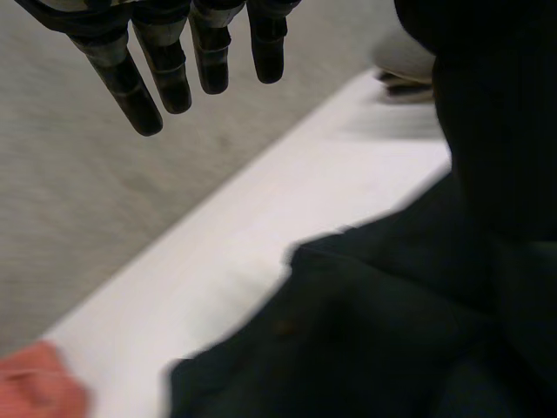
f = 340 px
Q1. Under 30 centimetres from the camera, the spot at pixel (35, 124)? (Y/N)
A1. N.

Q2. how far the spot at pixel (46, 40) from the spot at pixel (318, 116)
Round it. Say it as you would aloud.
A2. Fifty centimetres.

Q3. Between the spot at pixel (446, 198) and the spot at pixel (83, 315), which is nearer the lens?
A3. The spot at pixel (446, 198).

